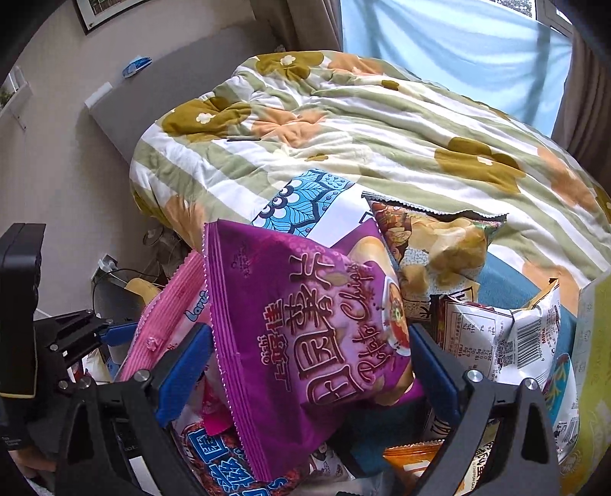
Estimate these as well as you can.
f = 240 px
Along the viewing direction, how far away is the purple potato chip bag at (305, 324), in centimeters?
9.1 cm.

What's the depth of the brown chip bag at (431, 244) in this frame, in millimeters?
112 mm.

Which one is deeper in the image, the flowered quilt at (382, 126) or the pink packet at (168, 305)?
The flowered quilt.

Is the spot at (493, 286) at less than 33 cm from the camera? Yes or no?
Yes.

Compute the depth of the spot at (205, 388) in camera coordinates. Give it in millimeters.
109 mm.

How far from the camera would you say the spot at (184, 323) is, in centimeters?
11.8 cm.

